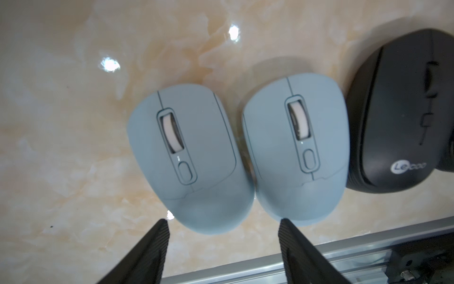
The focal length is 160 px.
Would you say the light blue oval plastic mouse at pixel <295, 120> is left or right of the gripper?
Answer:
right
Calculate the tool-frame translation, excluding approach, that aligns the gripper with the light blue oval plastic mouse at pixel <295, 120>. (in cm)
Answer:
right by 3.7 centimetres, up by 5.8 centimetres
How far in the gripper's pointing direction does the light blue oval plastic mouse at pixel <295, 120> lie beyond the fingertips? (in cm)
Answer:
1.6 centimetres
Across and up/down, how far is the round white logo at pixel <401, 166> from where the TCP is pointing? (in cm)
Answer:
right by 10.3 centimetres, up by 3.3 centimetres
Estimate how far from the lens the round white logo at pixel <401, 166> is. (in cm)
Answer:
9.3 centimetres
